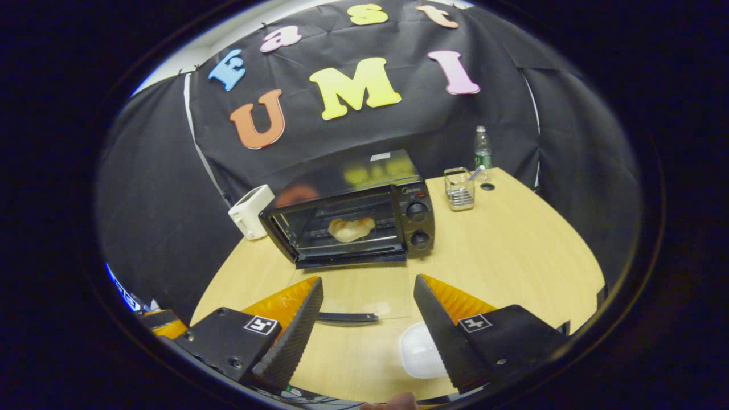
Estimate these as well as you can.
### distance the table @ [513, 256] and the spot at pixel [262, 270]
~641 millimetres

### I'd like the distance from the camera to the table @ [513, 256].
~269 millimetres

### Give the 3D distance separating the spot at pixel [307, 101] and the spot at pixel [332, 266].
~719 millimetres

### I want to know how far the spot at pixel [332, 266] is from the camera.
~403 millimetres

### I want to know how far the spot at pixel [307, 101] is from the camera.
~607 millimetres

